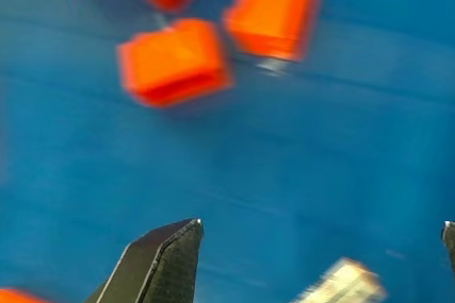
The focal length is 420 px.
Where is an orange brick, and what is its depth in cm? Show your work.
Pixel: (173, 65)
Edges: (160, 30), (183, 100)
Span in pixels = sqrt((183 - 160)**2 + (100 - 30)**2) = 74 px
Actual span ~ 2.6 cm
Distance = focal length * actual span / span in pixels = 420 * 2.6 / 74 = 14.8 cm
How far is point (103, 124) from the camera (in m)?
0.17
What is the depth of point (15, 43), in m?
0.18
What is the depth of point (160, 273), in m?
0.07
